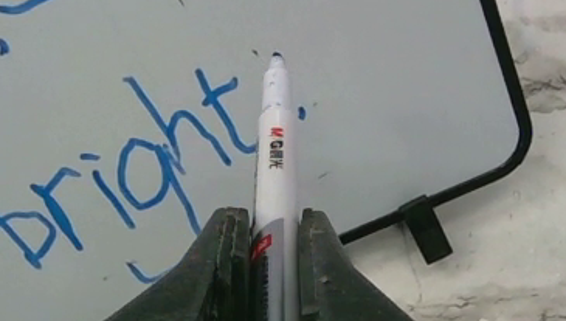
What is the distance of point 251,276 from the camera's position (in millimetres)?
106

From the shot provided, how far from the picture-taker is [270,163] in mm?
155

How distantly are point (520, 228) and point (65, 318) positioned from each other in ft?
0.680

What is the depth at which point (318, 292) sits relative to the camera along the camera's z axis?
96mm

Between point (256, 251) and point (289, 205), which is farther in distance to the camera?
point (289, 205)

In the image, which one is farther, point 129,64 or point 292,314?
point 129,64

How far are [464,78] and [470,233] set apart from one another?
0.262ft

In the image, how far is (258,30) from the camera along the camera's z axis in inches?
9.85

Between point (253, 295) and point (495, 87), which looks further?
point (495, 87)

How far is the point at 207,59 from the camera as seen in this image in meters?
0.254

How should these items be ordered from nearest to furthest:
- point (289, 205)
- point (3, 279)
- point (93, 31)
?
point (289, 205) → point (93, 31) → point (3, 279)

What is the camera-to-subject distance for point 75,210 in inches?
10.99

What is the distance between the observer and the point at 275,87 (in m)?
0.180

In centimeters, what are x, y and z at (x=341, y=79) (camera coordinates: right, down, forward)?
(2.3, -3.2, 26.2)

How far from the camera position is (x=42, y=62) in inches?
9.85

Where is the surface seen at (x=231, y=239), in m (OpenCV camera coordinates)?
(-0.009, 0.014, 0.123)

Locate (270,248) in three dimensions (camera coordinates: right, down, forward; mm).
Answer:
(-2, 15, 119)

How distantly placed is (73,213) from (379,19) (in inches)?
5.75

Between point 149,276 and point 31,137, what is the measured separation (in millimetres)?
79

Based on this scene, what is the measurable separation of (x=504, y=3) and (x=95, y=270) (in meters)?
0.247

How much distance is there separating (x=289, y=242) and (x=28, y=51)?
166mm

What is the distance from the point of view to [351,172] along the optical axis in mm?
281

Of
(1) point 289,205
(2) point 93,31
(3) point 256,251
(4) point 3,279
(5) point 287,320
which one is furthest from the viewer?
(4) point 3,279
